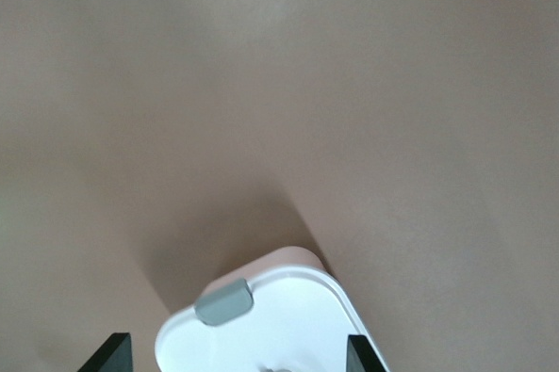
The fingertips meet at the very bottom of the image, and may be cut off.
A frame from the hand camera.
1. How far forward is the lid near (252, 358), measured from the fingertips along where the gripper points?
23 centimeters
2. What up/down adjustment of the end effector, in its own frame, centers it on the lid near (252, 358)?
down: 12 centimeters
